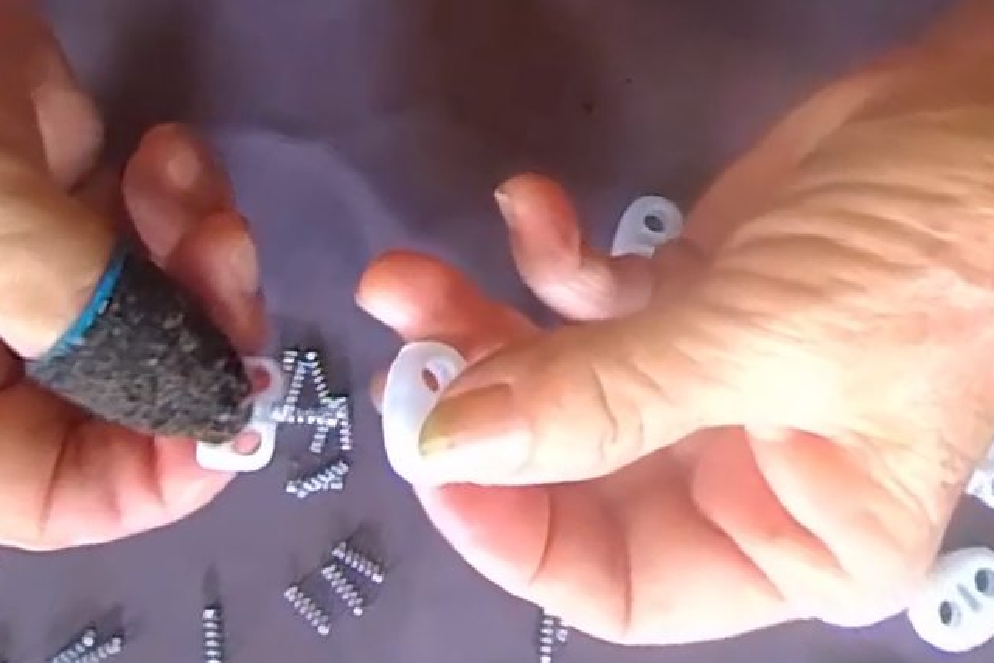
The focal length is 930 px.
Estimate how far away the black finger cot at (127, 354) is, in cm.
14.4
